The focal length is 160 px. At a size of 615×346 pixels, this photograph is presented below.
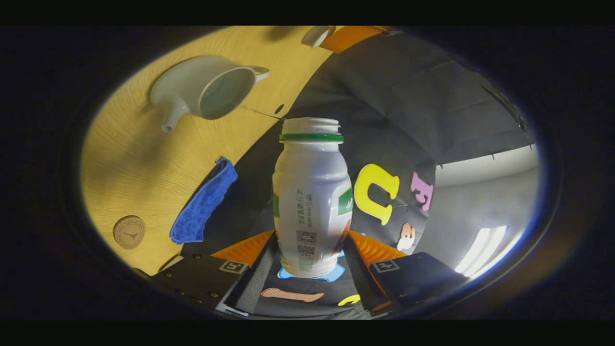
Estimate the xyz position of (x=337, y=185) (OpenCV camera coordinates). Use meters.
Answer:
(0.020, -0.002, 0.093)

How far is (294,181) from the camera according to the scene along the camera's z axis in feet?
0.302

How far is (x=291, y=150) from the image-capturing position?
3.70 inches

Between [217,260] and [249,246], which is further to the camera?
[249,246]

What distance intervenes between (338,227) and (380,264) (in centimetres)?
4.2

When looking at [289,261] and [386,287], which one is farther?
[289,261]

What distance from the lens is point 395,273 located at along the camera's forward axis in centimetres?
6.2

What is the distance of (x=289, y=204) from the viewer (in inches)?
3.85

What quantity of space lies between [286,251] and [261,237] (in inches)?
1.09

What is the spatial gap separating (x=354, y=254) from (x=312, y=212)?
5.1cm

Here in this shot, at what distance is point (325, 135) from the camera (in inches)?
3.45

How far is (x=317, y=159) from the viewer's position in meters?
0.091

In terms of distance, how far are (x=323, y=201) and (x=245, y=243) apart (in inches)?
3.08

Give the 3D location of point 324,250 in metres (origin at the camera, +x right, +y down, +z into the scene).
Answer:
(0.015, 0.052, 0.109)

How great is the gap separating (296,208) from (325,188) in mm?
23

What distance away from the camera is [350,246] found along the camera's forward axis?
0.117 m

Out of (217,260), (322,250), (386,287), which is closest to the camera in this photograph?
(386,287)

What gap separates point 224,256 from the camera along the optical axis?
0.092 metres

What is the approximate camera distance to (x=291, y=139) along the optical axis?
90 mm

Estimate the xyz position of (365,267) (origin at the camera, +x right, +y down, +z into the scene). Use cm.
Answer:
(3.8, 5.5, 8.1)

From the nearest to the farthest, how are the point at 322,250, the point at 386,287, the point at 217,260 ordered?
the point at 386,287
the point at 217,260
the point at 322,250

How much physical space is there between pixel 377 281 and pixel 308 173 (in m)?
0.078
